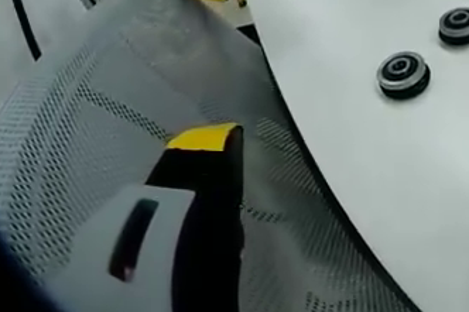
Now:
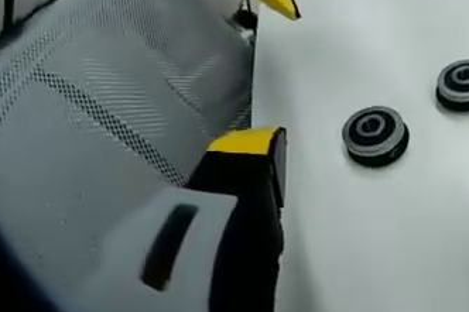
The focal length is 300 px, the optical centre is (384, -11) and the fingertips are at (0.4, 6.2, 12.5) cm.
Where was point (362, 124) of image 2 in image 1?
[392, 65]
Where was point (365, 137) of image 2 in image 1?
[395, 74]
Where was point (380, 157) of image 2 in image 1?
[409, 89]
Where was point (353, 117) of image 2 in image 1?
[385, 61]
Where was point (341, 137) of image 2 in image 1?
[375, 77]
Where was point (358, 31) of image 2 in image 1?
[353, 6]
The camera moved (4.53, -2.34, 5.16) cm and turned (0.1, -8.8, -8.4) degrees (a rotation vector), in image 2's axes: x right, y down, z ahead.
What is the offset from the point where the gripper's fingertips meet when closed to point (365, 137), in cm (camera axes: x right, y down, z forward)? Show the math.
In image 1: (395, 74)
Lens distortion: large, but it mostly cancels out here
With the camera's turn undone = (395, 74) rotated by (-0.1, 8.8, 8.4) degrees = (429, 80)
Disparity in x = 429 - 365 = 64 px
Pixels from centre = 429 - 384 = 45 px
Depth = (focal length * move right - pixels from centre * move ahead) / disparity = (300 * 4.53 - 45 * 5.16) / 64 = (1359 - 232.2) / 64 = 1126.8 / 64 = 17.6 cm
Right of the camera ~ -1.2 cm
Down from the camera ~ 9.5 cm
Offset = (right, down, depth) - fingertips = (-1.2, 9.5, 17.6) - (0.4, 6.2, 12.5) = (-1.6, 3.3, 5.1) cm
Between the fingers? no
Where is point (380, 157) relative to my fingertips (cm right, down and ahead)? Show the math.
In image 1: (409, 89)
Lens distortion: large, but it mostly cancels out here
With the camera's turn undone = (409, 89) rotated by (-0.1, 8.8, 8.4) degrees = (441, 98)
Disparity in x = 441 - 380 = 61 px
Pixels from centre = 441 - 384 = 57 px
Depth = (focal length * move right - pixels from centre * move ahead) / disparity = (300 * 4.53 - 57 * 5.16) / 61 = (1359 - 294.12) / 61 = 1064.88 / 61 = 17.5 cm
Right of the camera ~ -0.2 cm
Down from the camera ~ 11.0 cm
Offset = (right, down, depth) - fingertips = (-0.2, 11.0, 17.5) - (0.4, 6.2, 12.5) = (-0.6, 4.8, 5.0) cm
Between the fingers? no
